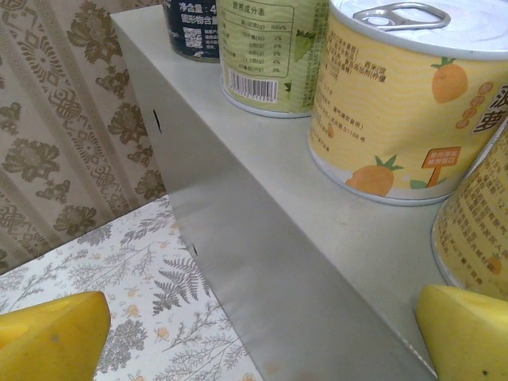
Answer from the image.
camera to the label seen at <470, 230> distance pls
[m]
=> 0.092 m
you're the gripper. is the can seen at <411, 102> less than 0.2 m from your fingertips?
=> yep
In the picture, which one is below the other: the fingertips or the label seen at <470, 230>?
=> the fingertips
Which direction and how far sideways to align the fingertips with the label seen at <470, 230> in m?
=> 0.062 m right
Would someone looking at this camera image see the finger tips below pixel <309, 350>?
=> nope
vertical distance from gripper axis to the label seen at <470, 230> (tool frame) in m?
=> 0.021 m up
